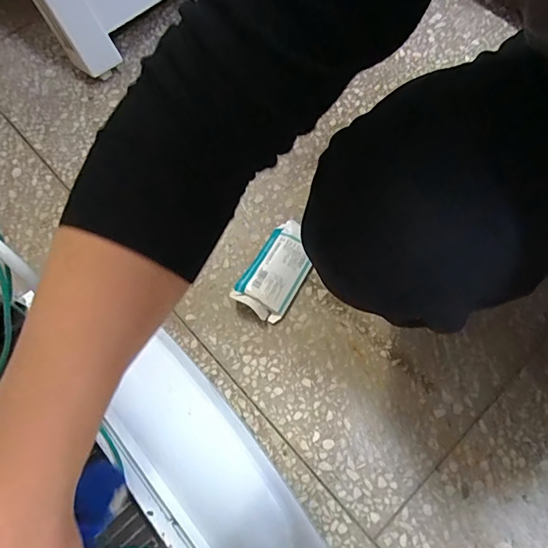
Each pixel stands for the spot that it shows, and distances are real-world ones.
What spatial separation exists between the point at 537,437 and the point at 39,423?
56.8cm

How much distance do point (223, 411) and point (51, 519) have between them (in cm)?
36.0

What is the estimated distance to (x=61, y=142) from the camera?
2.408 feet

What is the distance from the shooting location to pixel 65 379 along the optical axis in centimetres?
20.4

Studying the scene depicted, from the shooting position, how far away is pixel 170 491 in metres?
0.450

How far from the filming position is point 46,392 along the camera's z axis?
20.0cm

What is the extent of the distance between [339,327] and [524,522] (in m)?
0.310

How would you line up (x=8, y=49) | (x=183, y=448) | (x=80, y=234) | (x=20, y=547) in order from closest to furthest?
(x=20, y=547) → (x=80, y=234) → (x=183, y=448) → (x=8, y=49)

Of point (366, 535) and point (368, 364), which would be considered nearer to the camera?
point (366, 535)

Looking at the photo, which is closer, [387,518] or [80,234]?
[80,234]

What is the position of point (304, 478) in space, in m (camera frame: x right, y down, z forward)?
(0.038, 0.251, 0.538)

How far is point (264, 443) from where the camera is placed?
553 mm

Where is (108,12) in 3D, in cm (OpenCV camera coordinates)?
(-25.6, -40.4, 68.0)

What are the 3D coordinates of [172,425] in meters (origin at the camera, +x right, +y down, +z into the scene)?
(-0.115, 0.171, 0.498)

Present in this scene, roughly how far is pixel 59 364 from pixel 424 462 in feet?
1.560

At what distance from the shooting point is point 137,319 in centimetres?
22.8

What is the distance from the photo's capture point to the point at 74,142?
736 mm

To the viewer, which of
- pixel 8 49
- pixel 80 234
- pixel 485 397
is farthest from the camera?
pixel 8 49

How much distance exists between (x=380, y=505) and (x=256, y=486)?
15.6 cm

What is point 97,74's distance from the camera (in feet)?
2.560

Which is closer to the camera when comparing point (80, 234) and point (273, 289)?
point (80, 234)

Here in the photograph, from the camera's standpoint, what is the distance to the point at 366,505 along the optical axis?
52.4 cm

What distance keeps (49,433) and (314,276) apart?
18.32 inches
